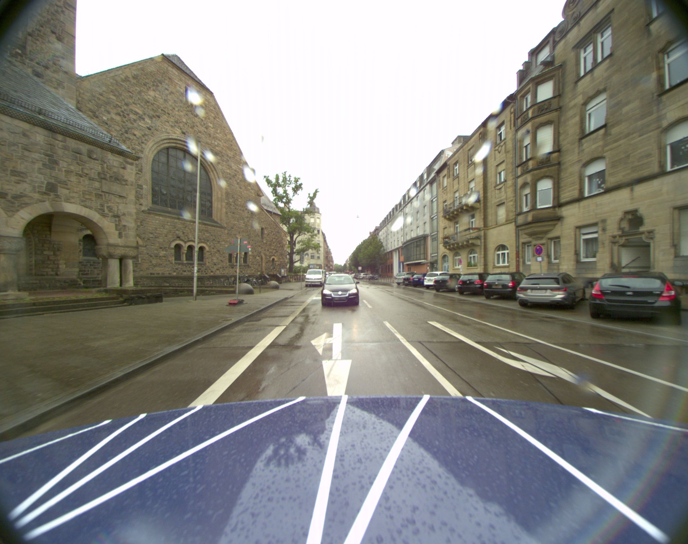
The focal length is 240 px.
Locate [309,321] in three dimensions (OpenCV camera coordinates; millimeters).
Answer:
(-1272, 1624, 8448)

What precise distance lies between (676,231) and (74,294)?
2710 centimetres

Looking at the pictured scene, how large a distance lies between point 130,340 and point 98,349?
0.70 metres

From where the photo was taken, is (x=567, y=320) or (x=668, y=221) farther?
(x=668, y=221)

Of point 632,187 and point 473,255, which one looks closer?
point 632,187

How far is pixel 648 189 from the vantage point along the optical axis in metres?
11.2

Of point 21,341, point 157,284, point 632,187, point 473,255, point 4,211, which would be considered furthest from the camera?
point 473,255

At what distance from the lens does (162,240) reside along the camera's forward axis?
1874cm

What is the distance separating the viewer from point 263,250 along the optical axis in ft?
99.9

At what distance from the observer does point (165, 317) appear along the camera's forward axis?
828cm

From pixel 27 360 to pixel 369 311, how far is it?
8.61 metres

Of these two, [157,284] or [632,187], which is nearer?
[632,187]

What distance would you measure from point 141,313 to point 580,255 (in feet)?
74.2

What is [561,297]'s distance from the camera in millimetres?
9220

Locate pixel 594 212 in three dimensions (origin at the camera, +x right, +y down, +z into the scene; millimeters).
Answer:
(13929, -3433, 13475)

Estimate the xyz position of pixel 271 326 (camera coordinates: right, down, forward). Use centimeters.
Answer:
(-232, 164, 763)

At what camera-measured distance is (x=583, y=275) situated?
14169 millimetres

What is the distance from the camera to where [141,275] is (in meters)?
17.4

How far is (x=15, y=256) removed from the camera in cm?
807

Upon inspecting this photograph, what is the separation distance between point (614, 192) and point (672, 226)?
117 inches

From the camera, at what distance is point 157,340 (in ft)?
18.4

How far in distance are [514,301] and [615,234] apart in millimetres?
6137

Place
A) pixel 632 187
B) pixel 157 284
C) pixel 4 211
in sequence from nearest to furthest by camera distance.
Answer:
pixel 4 211 → pixel 632 187 → pixel 157 284
